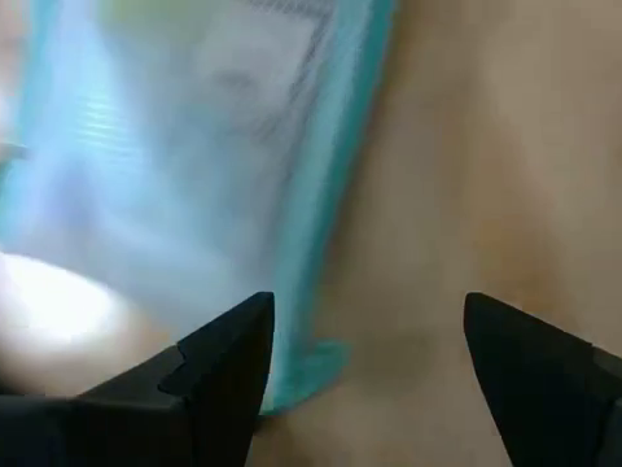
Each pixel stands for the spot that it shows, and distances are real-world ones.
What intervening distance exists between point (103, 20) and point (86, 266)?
0.470 feet

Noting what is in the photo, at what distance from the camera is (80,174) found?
259mm

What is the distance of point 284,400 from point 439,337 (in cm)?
7.8

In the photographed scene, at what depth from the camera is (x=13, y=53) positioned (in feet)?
1.033

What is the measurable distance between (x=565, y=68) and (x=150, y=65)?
0.203m

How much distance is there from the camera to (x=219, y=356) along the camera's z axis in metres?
0.069

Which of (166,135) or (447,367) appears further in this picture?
(166,135)

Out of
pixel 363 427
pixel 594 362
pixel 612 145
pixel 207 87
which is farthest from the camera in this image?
pixel 207 87

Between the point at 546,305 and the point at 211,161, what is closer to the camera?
the point at 546,305

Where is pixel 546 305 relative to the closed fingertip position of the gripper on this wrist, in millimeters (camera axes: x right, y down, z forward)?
(65, 5, 33)

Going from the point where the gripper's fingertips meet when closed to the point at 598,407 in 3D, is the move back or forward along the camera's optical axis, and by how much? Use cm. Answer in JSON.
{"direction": "back", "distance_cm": 5.1}

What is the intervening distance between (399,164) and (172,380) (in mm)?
133

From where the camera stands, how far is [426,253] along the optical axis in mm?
163

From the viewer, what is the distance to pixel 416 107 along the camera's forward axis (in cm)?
16.9

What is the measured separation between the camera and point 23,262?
288mm

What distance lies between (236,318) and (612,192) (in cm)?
13.0

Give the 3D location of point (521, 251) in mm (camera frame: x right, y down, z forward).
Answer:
(76, 6, 146)

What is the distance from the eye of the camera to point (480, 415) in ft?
0.491

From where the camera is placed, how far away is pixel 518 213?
14.8cm

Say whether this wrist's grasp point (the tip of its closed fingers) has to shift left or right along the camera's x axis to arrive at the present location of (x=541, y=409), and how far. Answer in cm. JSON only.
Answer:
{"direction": "right", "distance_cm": 2.3}

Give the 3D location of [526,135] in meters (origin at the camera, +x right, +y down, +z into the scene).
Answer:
(0.079, -0.036, 0.148)

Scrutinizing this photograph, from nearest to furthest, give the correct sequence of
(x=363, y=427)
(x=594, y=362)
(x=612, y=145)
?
1. (x=594, y=362)
2. (x=612, y=145)
3. (x=363, y=427)

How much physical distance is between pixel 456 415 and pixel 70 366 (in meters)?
0.227

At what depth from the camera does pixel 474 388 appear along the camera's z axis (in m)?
0.151

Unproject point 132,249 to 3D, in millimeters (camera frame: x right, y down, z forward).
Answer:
(-100, 9, 243)

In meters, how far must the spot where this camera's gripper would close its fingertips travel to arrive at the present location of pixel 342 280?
0.072

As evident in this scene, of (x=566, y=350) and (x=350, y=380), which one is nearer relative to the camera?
(x=566, y=350)
